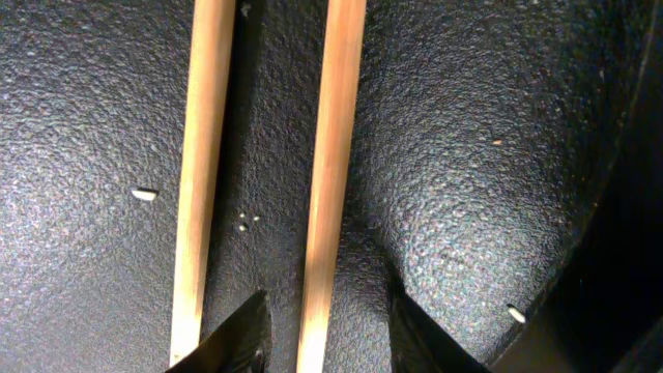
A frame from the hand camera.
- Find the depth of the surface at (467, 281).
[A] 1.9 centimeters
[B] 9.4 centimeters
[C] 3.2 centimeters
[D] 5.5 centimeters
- B
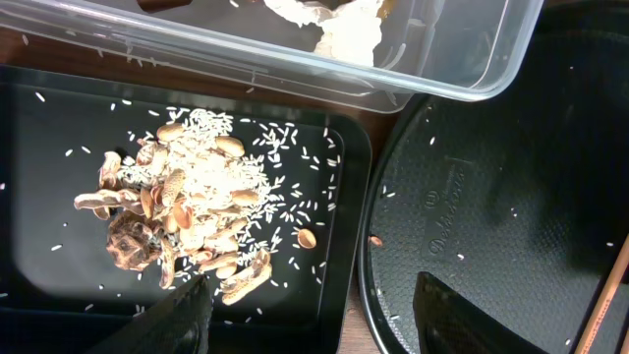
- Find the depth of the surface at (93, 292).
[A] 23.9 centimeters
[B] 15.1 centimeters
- A
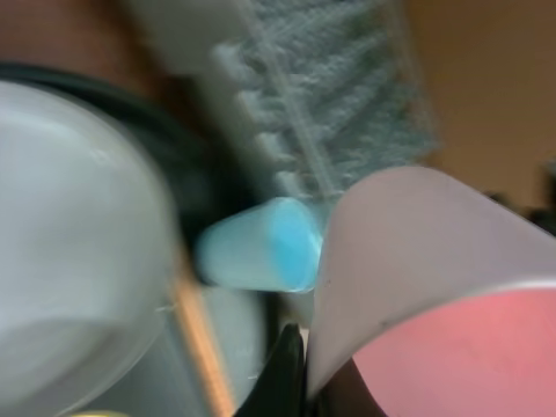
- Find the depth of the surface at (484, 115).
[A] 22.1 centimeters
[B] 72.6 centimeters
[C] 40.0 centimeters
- B
